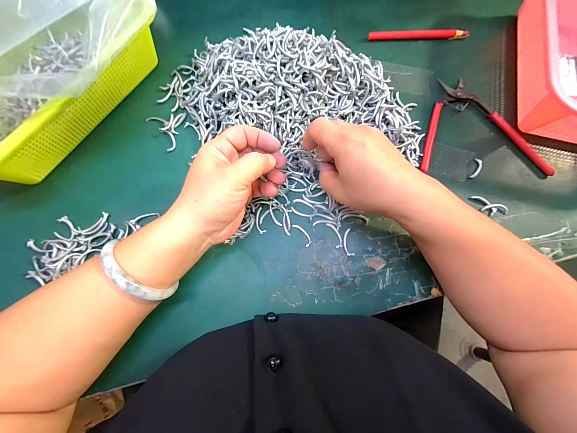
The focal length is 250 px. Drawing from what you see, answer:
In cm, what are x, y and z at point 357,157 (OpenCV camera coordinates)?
(5.8, -5.0, 20.9)

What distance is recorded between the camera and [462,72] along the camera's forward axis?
338 millimetres

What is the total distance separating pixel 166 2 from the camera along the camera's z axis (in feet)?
1.18

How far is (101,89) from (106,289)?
22.6cm

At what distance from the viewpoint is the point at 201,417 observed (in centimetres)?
15.1

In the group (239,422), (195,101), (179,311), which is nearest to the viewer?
(239,422)

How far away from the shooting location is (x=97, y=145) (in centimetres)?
29.8

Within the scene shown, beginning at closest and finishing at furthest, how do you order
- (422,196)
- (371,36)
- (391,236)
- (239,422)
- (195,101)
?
(239,422) < (422,196) < (391,236) < (195,101) < (371,36)

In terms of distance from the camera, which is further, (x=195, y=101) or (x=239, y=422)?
(x=195, y=101)

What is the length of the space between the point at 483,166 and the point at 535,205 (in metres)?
0.07

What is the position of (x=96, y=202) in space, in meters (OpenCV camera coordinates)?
(-0.216, -0.016, 0.277)

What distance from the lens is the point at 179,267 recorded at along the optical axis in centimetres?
21.3

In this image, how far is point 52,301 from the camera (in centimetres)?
18.3

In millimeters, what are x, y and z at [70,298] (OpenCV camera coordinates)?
(-162, 61, 183)

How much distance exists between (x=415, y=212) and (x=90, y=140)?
0.37m

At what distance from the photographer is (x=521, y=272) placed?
8.02 inches

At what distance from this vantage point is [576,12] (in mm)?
360

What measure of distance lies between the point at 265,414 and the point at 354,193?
0.573 feet

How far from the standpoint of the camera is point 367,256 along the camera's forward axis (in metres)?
0.27

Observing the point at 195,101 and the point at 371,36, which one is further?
the point at 371,36

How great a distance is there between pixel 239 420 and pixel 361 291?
0.525 ft

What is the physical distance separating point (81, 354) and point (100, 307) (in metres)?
0.04

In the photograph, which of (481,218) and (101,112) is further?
(101,112)
